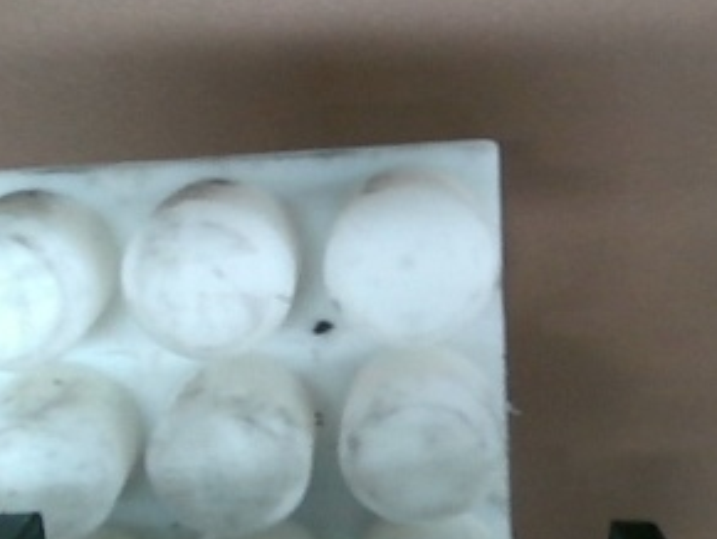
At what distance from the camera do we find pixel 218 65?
0.525ft

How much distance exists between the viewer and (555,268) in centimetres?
16.9

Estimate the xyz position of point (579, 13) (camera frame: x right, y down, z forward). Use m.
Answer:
(0.037, -0.043, 0.155)

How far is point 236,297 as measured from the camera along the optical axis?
147 mm

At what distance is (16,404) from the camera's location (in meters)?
0.162

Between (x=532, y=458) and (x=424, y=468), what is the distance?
0.033 meters

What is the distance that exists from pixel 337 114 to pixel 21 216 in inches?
2.10

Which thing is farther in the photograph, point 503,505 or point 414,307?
point 503,505

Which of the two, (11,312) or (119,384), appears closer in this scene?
(11,312)

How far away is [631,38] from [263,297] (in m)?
0.074

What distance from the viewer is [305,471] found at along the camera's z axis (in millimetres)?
162

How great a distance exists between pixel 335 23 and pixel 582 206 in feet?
0.174

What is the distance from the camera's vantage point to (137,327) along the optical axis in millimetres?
167

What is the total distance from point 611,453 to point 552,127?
0.208ft

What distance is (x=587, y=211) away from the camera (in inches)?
6.52

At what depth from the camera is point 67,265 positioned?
0.490ft

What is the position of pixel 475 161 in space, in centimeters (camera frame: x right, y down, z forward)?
(1.9, -1.8, 15.7)

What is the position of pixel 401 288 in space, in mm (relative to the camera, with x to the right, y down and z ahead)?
(7, 3, 147)

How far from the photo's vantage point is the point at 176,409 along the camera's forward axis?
16.1 centimetres

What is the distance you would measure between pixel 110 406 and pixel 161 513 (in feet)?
0.081

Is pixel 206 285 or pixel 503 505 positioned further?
pixel 503 505
